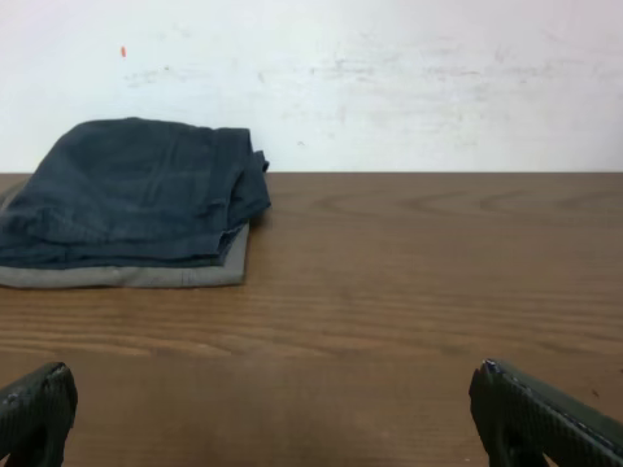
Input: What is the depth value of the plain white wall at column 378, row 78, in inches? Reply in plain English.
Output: From the viewpoint of this photo, the plain white wall at column 378, row 78 is 21.7 in away.
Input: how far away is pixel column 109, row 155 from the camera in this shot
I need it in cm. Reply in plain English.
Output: Pixel column 109, row 155 has a depth from the camera of 49.6 cm.
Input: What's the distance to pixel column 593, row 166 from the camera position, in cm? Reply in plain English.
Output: Measured from the camera, pixel column 593, row 166 is 64.2 cm away.
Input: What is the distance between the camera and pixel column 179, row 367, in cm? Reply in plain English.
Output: In camera coordinates, pixel column 179, row 367 has a depth of 30.5 cm.
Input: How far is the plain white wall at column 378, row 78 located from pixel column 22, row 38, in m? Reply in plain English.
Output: The actual distance between the plain white wall at column 378, row 78 and pixel column 22, row 38 is close to 0.456 m.
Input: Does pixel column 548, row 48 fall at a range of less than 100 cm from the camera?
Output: Yes
